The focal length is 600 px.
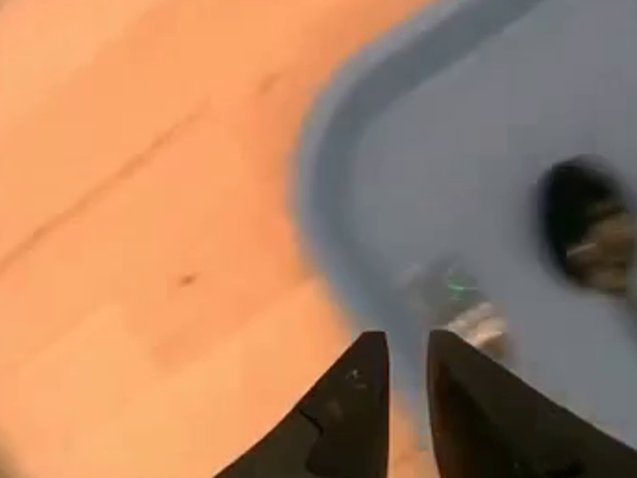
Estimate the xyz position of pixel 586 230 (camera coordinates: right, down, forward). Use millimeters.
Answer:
(110, -3, 237)

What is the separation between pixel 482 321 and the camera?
261 mm

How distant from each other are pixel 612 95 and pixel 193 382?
0.746ft

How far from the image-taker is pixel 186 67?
0.913 ft

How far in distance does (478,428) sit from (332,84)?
19.6cm

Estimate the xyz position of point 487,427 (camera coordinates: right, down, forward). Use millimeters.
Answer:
(22, 24, 75)

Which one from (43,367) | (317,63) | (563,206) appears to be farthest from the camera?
(43,367)

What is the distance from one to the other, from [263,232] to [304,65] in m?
0.08

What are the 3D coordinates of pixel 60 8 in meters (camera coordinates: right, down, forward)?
(-0.118, -0.106, 0.287)

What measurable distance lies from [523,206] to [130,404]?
206mm

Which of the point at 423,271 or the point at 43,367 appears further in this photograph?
the point at 43,367

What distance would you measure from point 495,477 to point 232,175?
0.727 feet

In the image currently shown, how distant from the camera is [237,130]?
27.6 centimetres

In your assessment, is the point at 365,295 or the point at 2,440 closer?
the point at 365,295

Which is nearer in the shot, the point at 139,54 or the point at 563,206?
the point at 563,206

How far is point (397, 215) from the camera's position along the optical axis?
0.27 m

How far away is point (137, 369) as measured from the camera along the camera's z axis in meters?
0.29

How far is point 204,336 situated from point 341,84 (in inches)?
5.16

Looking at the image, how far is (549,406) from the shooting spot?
0.231ft

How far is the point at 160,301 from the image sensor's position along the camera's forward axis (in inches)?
11.33

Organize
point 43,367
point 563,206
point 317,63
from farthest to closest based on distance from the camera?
1. point 43,367
2. point 317,63
3. point 563,206

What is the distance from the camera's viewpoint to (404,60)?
0.25 meters

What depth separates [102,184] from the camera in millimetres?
289
